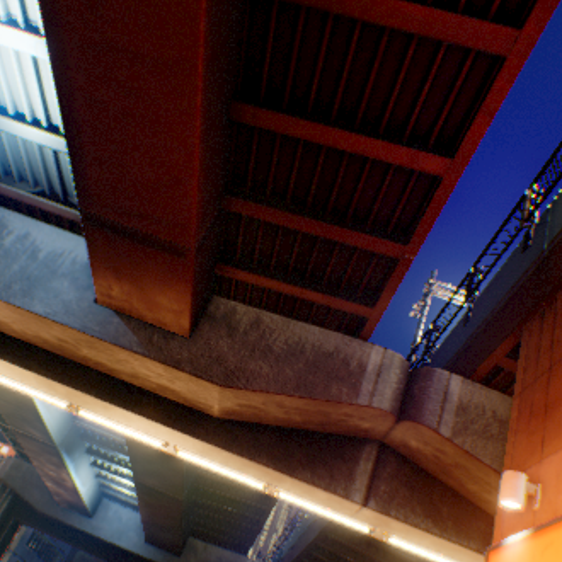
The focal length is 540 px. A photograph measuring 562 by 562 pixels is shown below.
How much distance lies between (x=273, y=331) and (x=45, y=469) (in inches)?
709

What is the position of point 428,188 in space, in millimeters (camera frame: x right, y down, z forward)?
(2260, -1350, 9220)

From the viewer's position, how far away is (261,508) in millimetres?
21805

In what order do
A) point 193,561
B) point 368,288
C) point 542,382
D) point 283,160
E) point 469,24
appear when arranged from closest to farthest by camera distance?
point 469,24 → point 542,382 → point 283,160 → point 368,288 → point 193,561

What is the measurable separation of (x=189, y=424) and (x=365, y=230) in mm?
5313

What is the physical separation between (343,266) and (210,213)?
296 centimetres

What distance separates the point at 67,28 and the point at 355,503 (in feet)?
30.9

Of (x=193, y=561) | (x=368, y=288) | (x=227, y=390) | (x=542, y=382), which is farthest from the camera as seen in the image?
(x=193, y=561)

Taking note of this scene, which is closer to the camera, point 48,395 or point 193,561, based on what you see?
point 48,395

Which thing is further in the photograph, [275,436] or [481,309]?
[481,309]

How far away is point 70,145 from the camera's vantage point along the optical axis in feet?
27.2

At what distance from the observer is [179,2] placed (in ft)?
20.8

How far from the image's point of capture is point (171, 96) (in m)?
7.18

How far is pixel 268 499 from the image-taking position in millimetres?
21898

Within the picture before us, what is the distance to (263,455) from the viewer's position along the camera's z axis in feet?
36.3

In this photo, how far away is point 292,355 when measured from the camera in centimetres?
1110

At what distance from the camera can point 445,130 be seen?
27.9 feet

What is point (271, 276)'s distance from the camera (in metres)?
11.2

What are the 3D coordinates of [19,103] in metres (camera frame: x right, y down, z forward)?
(-4.82, -3.17, 10.27)

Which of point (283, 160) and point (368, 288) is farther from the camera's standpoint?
point (368, 288)

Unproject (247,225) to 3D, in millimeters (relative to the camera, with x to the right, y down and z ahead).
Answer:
(-674, -964, 10698)

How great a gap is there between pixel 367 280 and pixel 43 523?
27296mm

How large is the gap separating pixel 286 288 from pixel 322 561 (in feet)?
64.3
